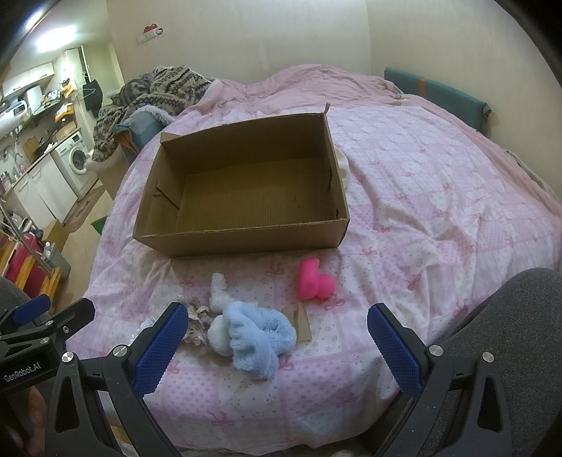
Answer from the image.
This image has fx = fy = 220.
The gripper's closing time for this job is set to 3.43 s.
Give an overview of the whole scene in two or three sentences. A surface draped in a pale pink patterned cloth holds an empty cardboard box with several small items in front of it, including a pink object and a soft blue and white one. Black grippers with blue pads reach in from the left and right. In the background on the left there is a kitchen area with white cabinets and a front-loading washing machine.
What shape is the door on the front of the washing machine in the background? The washing machine's door is round.
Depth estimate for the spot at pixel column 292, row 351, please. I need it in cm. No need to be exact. 20 cm.
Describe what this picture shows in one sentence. Two black grippers with blue-padded fingers face a cloth-covered surface holding an open cardboard box, a pale blue and white soft item, a bright pink object and a few other small things.
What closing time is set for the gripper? The gripper's closing time is set to 3.43 s.
